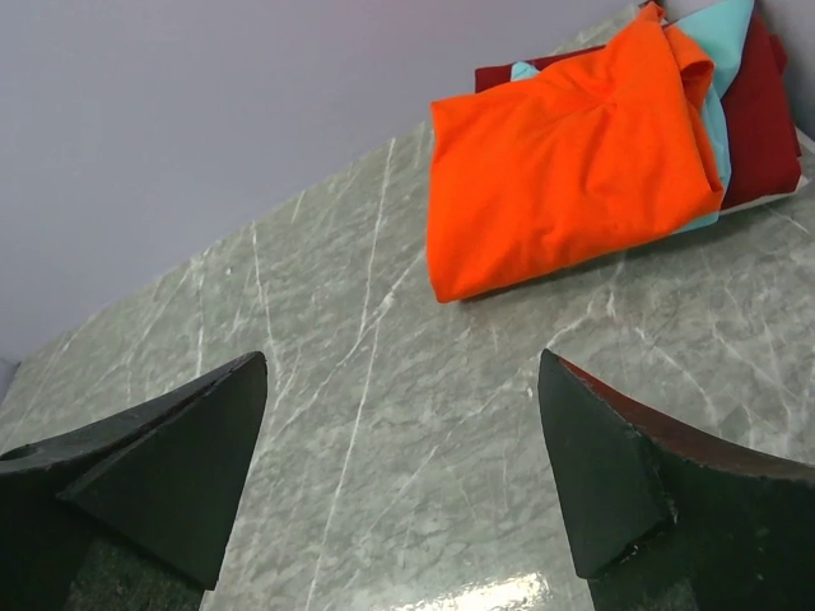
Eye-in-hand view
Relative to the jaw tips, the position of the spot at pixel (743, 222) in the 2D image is higher.
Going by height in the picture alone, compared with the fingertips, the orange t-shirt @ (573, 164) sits higher.
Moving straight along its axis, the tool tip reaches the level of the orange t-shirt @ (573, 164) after 229 mm.
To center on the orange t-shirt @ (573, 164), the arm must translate right.
